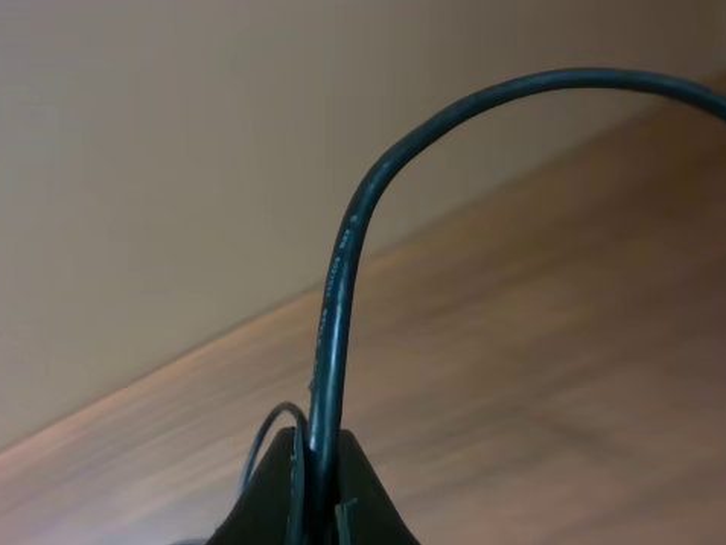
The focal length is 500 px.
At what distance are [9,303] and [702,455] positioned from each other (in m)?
0.631

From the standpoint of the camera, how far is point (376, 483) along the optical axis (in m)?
0.072

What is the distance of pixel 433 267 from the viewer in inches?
21.97

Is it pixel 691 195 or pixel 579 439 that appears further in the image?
pixel 691 195

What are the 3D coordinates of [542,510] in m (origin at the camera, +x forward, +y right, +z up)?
(0.380, 0.133, -0.178)

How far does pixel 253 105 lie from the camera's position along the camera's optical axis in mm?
443

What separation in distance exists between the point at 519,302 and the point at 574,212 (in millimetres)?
124

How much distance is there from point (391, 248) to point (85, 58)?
0.367 metres

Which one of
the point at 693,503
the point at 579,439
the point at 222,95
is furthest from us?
the point at 222,95

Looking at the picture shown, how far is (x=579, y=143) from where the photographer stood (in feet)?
1.921

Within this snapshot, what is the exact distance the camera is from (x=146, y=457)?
1.727 ft

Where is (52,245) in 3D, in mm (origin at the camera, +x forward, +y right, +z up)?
(463, -309, 27)

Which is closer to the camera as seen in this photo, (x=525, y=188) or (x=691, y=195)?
(x=691, y=195)

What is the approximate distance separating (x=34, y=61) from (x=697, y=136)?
0.639 metres

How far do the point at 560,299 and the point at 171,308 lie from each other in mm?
413

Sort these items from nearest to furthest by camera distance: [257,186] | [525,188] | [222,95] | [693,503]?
[693,503] → [222,95] → [257,186] → [525,188]

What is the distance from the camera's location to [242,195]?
0.494 meters

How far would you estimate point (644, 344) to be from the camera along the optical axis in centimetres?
43.2

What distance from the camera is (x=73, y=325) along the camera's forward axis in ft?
1.726

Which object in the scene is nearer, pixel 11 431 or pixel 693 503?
pixel 693 503

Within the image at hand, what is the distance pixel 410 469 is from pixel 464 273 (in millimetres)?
213

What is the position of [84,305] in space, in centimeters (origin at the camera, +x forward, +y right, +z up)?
(51.5, -30.6, -3.6)

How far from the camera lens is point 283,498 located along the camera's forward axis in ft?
0.213
